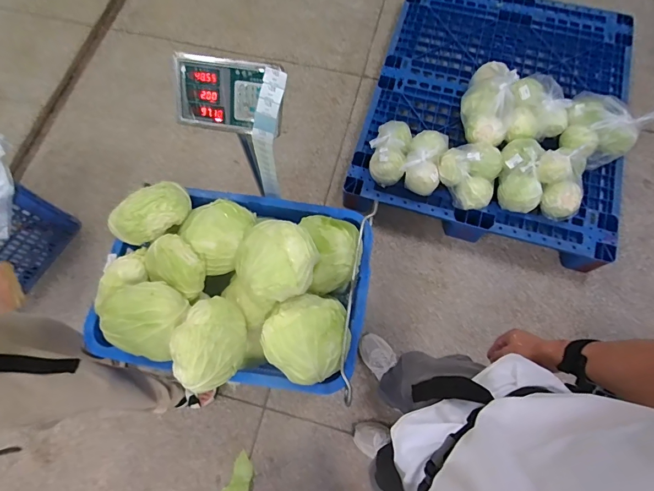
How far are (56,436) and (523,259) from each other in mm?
1748

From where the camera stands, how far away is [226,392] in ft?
4.321

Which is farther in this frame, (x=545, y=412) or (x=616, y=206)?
(x=616, y=206)

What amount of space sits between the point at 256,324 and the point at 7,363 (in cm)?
46.9

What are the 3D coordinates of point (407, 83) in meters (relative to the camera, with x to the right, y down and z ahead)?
(0.335, -0.679, 1.580)

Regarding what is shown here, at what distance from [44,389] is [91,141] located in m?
1.255

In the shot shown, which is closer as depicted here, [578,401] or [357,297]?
[578,401]

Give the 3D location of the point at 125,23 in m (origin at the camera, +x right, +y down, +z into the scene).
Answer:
(-1.018, -1.124, 1.910)

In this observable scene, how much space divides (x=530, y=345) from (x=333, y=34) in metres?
1.771

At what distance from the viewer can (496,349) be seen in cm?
66.9

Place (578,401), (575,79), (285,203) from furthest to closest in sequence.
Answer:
(575,79), (285,203), (578,401)

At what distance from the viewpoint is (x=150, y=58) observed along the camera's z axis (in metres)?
1.847

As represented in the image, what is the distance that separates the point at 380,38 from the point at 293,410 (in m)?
1.702

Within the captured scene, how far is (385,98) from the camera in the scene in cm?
155.9

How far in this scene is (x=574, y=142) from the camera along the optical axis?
4.417 ft

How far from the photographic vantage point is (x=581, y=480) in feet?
0.780

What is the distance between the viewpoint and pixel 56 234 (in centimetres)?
147.9

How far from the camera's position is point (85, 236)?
1567 millimetres

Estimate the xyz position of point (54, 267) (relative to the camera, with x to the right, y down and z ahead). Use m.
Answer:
(-1.077, 0.086, 1.491)

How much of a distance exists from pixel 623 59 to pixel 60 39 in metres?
2.609

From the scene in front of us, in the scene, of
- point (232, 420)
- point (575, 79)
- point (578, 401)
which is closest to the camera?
point (578, 401)

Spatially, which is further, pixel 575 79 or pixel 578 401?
pixel 575 79

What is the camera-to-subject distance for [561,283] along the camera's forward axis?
4.490ft
